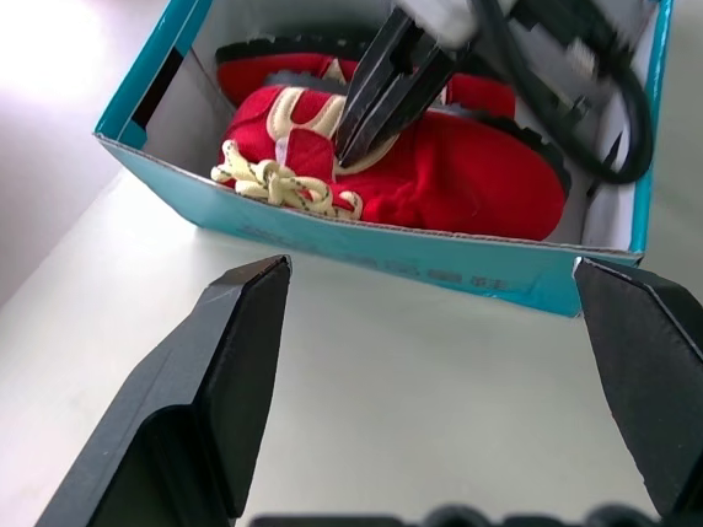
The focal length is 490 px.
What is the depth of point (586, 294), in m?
0.098
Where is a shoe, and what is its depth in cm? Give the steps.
Pixel: (457, 175)
Opposite edges: (226, 138), (567, 194)
Size in pixels = √((567 − 226)² + (194 − 138)²) = 346 px
Real size ≈ 16.2 cm
Distance from the camera = focal length × real size ÷ size in pixels = 490 × 16.2 ÷ 346 = 22.9 cm
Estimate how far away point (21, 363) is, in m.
0.235
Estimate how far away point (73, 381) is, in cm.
22.9
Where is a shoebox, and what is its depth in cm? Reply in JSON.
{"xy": [162, 125], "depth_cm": 22.8}
